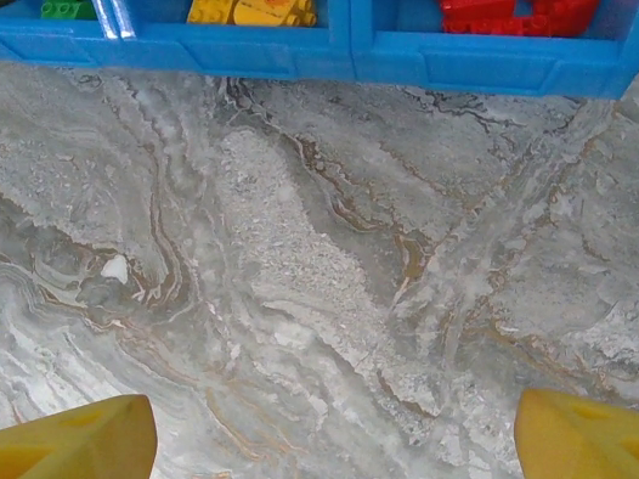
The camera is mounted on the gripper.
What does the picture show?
It shows a grey, marble-patterned surface with blue bins holding green, yellow and red toy bricks along the top and two yellow gripper fingertips in the bottom corners.
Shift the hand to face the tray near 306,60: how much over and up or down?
The offset is 0.6 inches to the left and 1.8 inches up.
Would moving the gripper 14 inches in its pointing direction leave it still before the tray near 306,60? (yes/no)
no
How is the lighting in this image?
Fairly even, with slight glare at lower left
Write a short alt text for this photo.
Blue bins of colourful toy bricks at the edge of a grey marbled surface, with yellow gripper fingers below.
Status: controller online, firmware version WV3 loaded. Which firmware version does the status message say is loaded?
The loaded firmware version is WV3.
